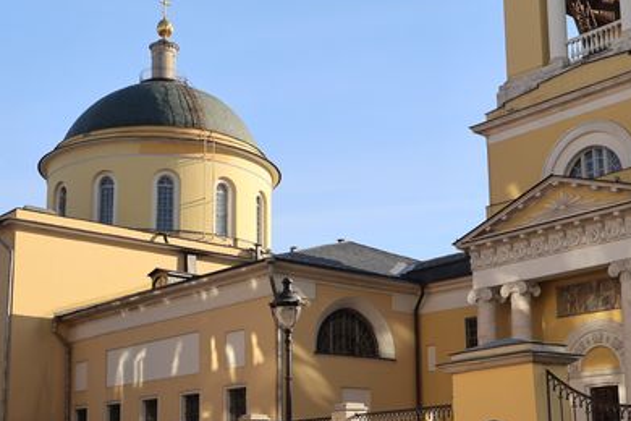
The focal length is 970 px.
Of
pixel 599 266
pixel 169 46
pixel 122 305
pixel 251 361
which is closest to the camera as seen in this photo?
pixel 599 266

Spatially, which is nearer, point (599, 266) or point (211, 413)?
point (599, 266)

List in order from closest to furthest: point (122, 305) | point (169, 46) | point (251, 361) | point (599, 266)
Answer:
point (599, 266) < point (251, 361) < point (122, 305) < point (169, 46)

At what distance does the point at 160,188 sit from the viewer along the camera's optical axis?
43.1 metres

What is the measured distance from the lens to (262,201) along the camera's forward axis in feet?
153

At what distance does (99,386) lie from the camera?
35.6 metres

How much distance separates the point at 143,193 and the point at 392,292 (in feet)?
47.6

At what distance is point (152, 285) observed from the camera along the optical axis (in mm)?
38826

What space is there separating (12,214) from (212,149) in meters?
10.6

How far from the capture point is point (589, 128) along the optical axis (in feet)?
88.2

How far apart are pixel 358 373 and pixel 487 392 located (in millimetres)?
16322

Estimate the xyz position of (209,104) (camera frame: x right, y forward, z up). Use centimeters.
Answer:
(-490, 4570, 487)

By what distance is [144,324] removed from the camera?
34.2m

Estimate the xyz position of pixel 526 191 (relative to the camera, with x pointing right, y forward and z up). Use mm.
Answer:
(5622, 25828, 489)

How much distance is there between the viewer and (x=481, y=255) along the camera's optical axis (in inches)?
1077

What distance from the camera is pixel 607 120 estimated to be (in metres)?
26.5

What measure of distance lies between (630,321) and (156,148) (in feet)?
82.7

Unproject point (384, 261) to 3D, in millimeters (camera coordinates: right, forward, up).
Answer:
(2520, 35525, -1876)

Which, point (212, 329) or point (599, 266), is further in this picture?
point (212, 329)

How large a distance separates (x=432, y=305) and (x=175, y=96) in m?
17.6

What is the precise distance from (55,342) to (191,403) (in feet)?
25.6

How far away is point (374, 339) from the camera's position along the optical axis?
32.4 metres

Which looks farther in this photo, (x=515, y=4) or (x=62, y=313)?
(x=62, y=313)
